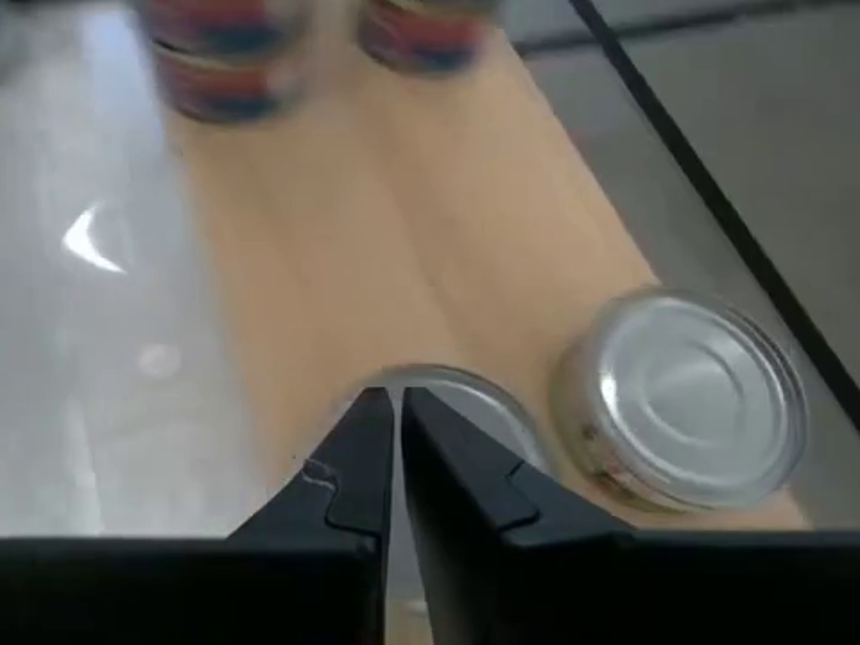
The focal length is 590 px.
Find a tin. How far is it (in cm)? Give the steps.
Pixel: (421, 36)
Opposite edges: (360, 32), (483, 42)
Span in pixels = sqrt((483 - 360)**2 + (42 - 32)**2) = 123 px
Physical span ~ 6.6 cm
Depth = focal length * physical span / span in pixels = 590 * 6.6 / 123 = 31.7 cm
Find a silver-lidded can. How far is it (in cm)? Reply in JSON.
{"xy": [678, 387], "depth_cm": 21.9}
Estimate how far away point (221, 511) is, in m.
0.36
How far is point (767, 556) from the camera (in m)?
0.04
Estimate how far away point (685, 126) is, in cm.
170.8
